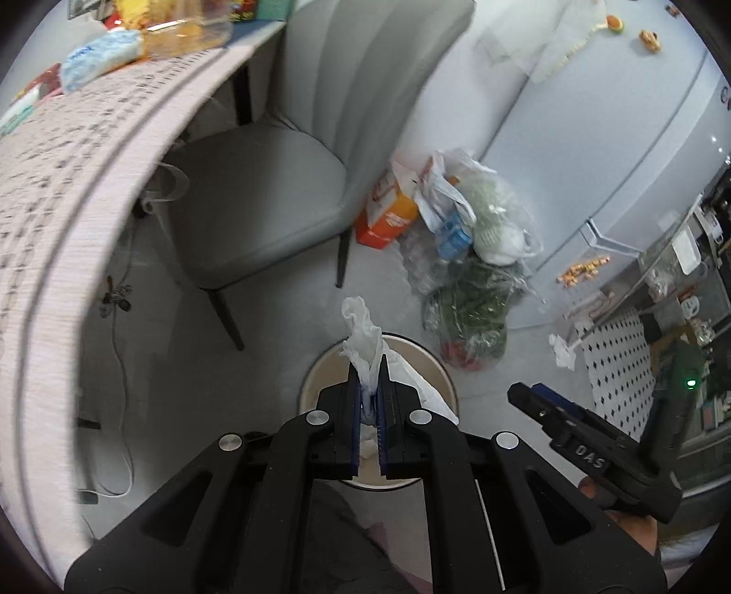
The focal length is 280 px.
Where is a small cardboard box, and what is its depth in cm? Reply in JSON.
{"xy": [389, 211], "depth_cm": 88.4}
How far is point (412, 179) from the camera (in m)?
0.917
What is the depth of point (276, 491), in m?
0.048
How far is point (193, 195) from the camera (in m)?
0.456
